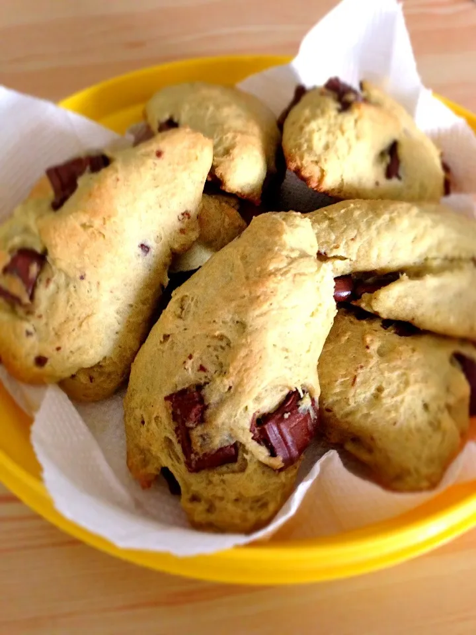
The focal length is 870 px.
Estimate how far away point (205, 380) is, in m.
0.241
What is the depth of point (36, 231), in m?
0.257
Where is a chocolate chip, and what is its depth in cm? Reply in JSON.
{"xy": [189, 421], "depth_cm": 24.0}
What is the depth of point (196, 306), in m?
0.249
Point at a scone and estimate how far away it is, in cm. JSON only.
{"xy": [235, 377], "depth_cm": 23.6}
